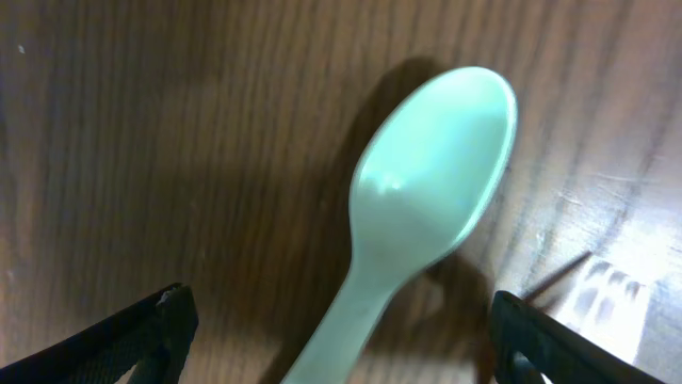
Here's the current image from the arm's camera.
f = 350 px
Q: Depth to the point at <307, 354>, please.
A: 10.6 cm
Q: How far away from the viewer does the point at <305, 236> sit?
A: 10.0 cm
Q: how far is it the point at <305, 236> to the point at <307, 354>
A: 3.8 cm
